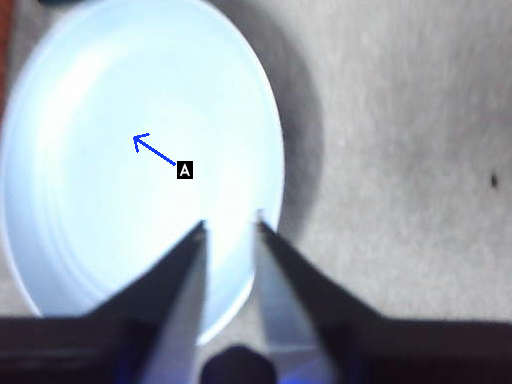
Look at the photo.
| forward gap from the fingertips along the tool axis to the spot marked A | 14.8 centimetres |
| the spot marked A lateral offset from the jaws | 5.9 centimetres left |
